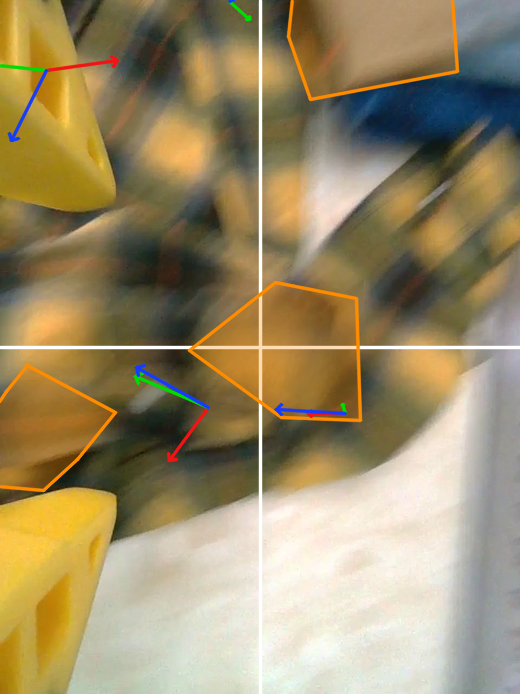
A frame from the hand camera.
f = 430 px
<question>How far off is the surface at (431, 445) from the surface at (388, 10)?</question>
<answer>approx. 12.3 inches</answer>
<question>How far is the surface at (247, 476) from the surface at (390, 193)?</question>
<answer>approx. 10.6 inches</answer>
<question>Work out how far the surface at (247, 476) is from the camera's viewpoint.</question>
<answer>approx. 11.7 inches</answer>
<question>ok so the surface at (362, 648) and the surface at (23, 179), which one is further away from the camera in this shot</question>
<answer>the surface at (362, 648)</answer>
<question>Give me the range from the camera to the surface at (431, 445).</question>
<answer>approx. 13.2 inches</answer>
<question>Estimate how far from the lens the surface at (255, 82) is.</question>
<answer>approx. 14.5 inches</answer>
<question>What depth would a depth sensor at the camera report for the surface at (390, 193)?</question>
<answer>approx. 14.7 inches</answer>
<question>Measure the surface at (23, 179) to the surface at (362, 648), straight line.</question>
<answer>approx. 13.7 inches</answer>
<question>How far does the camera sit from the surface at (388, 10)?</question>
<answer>approx. 11.2 inches</answer>
